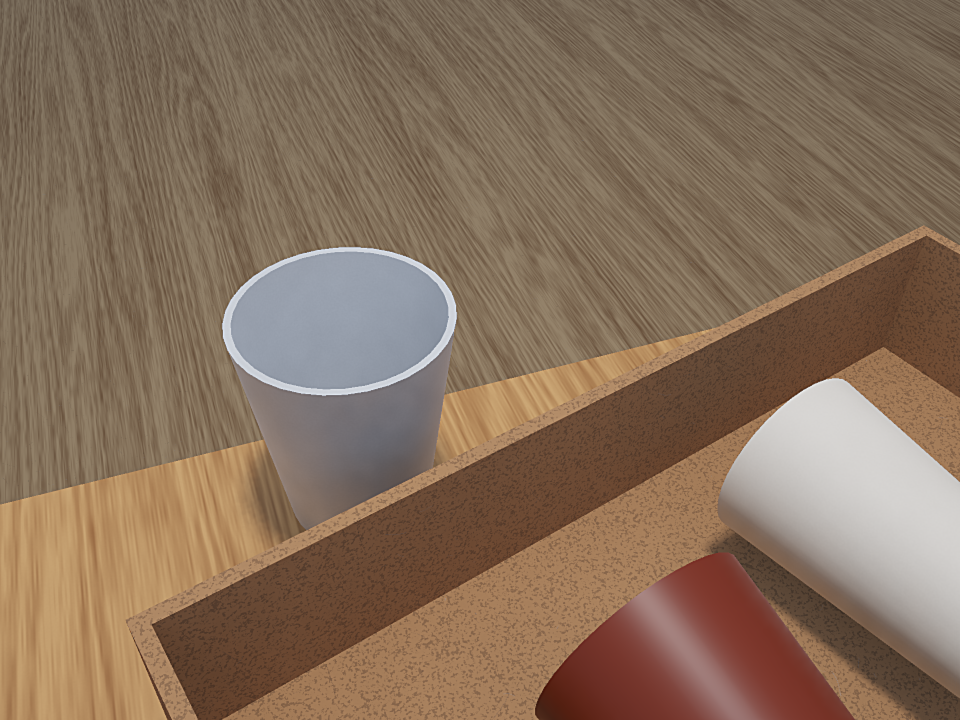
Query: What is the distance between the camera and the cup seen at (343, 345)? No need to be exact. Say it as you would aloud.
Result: Forty-three centimetres.
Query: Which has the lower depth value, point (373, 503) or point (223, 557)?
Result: Point (373, 503).
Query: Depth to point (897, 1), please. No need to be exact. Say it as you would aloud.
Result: Two hundred eighty-seven centimetres.
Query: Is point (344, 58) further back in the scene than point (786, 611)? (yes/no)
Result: Yes.
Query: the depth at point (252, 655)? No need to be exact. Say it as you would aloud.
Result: Thirty-four centimetres.
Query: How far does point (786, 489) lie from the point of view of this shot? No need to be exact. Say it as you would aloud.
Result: Thirty-six centimetres.
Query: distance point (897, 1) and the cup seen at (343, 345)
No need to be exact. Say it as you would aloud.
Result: Two hundred ninety-seven centimetres.
